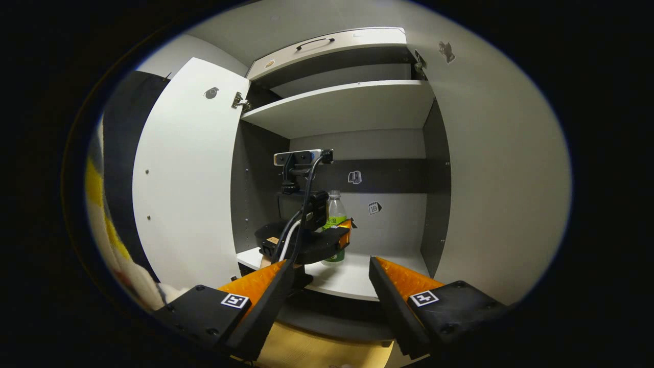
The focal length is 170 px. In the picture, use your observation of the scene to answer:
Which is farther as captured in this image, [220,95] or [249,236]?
[249,236]

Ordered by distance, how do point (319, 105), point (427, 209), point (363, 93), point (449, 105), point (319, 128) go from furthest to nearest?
1. point (319, 128)
2. point (427, 209)
3. point (319, 105)
4. point (363, 93)
5. point (449, 105)

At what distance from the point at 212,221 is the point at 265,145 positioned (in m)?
0.32

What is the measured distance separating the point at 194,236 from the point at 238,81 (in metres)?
0.49

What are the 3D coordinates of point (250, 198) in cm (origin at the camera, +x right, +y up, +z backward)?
(-22.8, -3.4, -43.9)

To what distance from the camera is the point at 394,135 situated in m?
0.46

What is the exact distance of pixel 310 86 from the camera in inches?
18.10

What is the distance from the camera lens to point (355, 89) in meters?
0.27

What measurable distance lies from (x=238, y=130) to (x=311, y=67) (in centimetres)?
29.5

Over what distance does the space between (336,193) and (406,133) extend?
12.09 inches

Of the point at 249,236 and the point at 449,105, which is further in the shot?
the point at 249,236

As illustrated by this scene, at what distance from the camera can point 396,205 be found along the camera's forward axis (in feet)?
1.50

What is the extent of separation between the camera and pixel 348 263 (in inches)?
15.48

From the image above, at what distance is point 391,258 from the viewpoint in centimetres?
40.2

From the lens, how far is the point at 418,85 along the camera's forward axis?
219 millimetres

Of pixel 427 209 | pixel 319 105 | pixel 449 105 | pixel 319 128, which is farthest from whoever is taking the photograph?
pixel 319 128

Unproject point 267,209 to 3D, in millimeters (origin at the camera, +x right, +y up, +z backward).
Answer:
(-201, -82, -510)

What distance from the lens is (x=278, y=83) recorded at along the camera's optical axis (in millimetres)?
416

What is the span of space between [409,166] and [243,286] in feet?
1.61

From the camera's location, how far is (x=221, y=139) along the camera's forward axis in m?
0.33

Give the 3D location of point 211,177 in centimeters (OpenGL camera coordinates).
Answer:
(-27.6, 2.9, -31.4)

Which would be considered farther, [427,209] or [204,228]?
[427,209]

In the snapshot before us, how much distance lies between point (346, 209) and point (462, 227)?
0.39 meters
